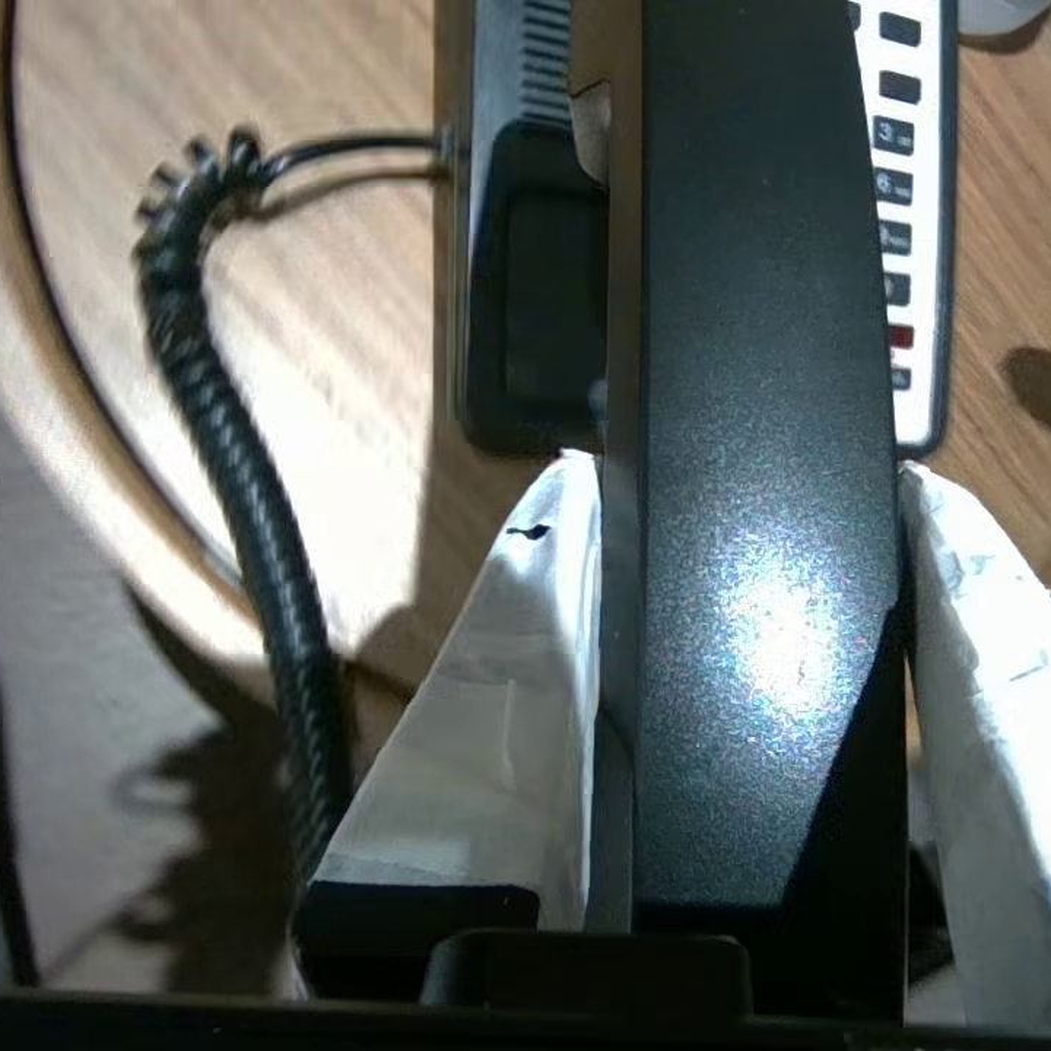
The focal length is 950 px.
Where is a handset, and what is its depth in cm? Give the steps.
Position in the image: (751, 367)
Edges: (602, 512), (895, 507)
Apparent size = sqrt((895 - 602)**2 + (512 - 507)**2) = 293 px
Physical size ~ 3.7 cm
Distance from the camera = focal length * physical size / apparent size = 950 * 3.7 / 293 = 12.0 cm
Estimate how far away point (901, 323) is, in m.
0.28
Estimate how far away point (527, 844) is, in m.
0.08
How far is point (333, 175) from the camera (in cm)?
25.8
